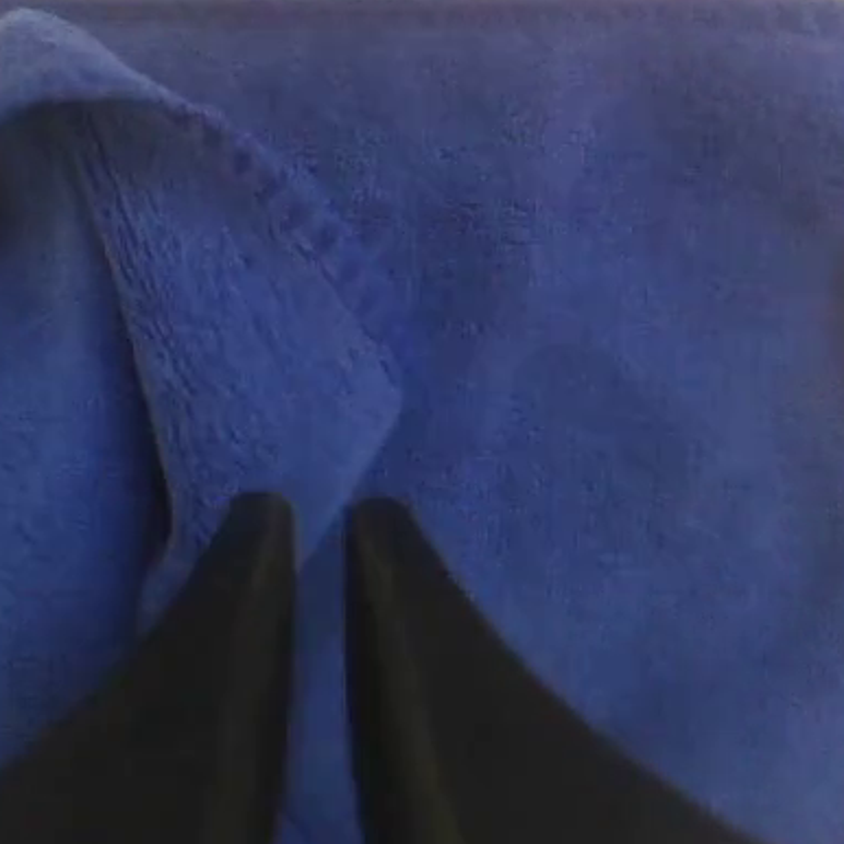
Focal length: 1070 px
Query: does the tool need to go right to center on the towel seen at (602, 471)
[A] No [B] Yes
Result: B
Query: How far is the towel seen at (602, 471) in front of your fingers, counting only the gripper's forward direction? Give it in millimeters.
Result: 20 millimeters
